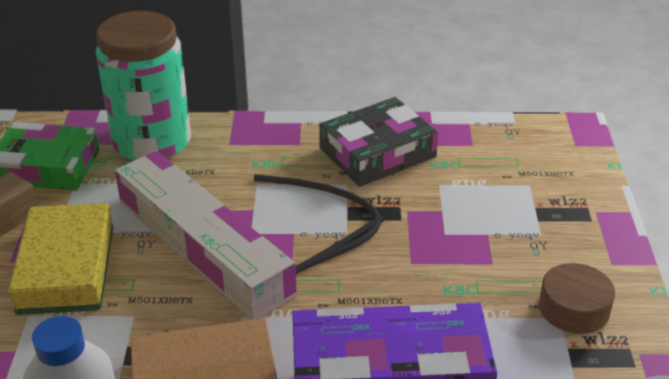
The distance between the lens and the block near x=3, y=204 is 850 millimetres.
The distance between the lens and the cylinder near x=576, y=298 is 766 millimetres.
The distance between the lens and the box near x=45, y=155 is 912 millimetres.
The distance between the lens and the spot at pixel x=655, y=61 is 2428 millimetres.
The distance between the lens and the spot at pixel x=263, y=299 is 776 millimetres.
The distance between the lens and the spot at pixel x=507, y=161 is 947 millimetres.
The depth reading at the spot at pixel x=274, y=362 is 719 millimetres.
